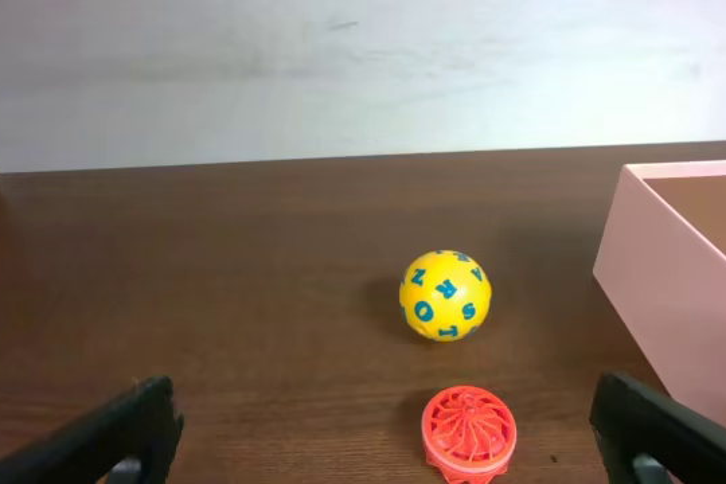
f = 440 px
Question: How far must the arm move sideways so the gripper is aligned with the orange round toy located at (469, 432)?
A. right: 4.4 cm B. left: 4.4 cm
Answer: A. right: 4.4 cm

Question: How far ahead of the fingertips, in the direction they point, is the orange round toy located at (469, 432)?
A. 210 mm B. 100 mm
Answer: B. 100 mm

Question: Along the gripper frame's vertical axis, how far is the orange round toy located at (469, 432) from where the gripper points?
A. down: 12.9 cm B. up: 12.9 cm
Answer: A. down: 12.9 cm

